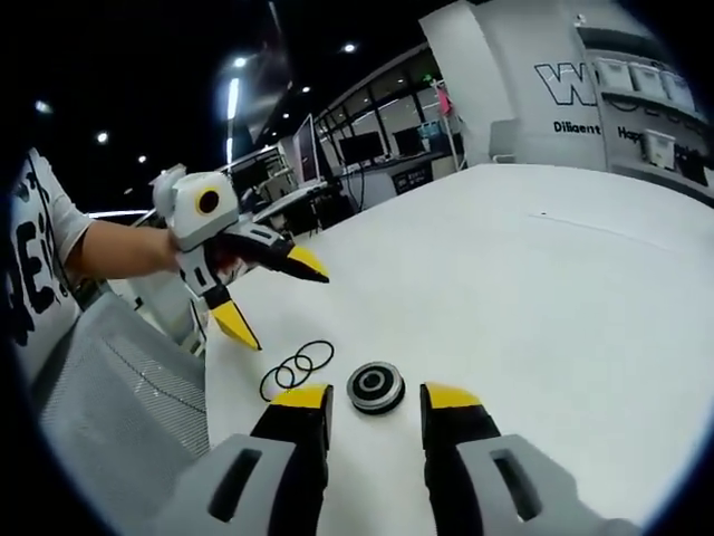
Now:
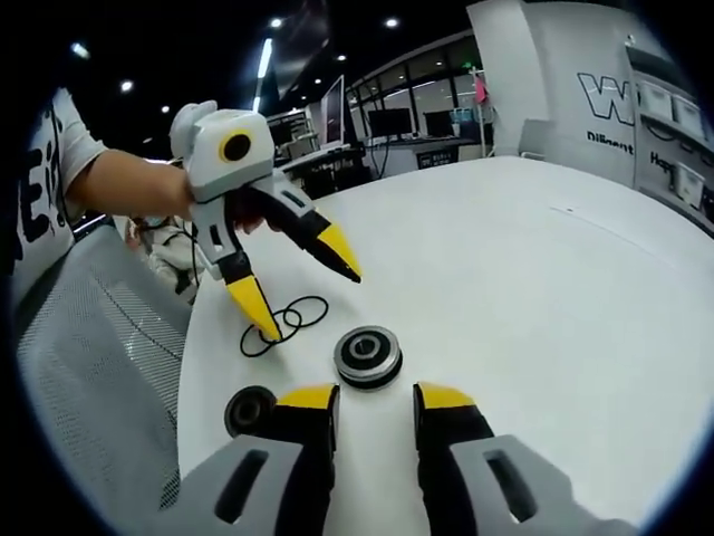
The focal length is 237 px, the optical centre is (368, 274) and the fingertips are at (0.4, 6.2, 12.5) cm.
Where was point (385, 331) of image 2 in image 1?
[387, 364]
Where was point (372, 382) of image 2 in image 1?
[379, 409]
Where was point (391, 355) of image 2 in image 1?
[394, 385]
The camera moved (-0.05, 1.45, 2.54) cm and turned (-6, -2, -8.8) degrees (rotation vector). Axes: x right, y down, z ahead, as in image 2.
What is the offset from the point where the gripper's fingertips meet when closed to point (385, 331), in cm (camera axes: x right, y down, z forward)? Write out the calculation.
Same point in image 1: (387, 364)
Lens distortion: small
With the camera's turn undone = (387, 364) rotated by (6, 2, 8.8) degrees = (383, 339)
Shift in y = 339 - 331 = 8 px, too small to triangulate
Depth by eye: about 14.9 cm
Right of the camera = (x - centre x) * depth / focal length = (385 - 368) * 14.9 / 237 = 1.1 cm
Down from the camera = (y - centre y) * depth / focal length = (331 - 274) * 14.9 / 237 = 3.6 cm
Offset = (right, down, depth) - fingertips = (1.1, 3.6, 14.9) - (0.4, 6.2, 12.5) = (0.7, -2.6, 2.4) cm
Between the fingers? no
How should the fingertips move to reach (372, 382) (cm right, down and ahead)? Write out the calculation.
Same point in image 1: (379, 409)
Lens distortion: too large to triangulate
Depth by eye: about 12.9 cm
Right of the camera: about 0.2 cm
Down from the camera: about 6.4 cm
Offset = (right, down, depth) - fingertips = (0.2, 6.4, 12.9) - (0.4, 6.2, 12.5) = (-0.2, 0.2, 0.4) cm
Between the fingers? yes
